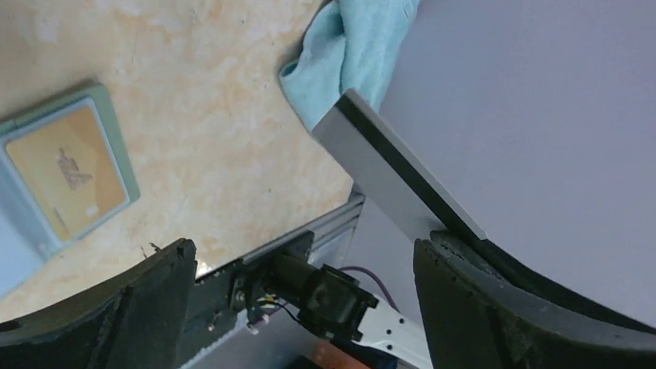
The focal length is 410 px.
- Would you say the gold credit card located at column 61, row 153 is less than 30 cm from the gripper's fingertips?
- yep
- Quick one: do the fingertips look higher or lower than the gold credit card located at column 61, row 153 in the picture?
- lower
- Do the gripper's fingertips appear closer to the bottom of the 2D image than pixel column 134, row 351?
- nope
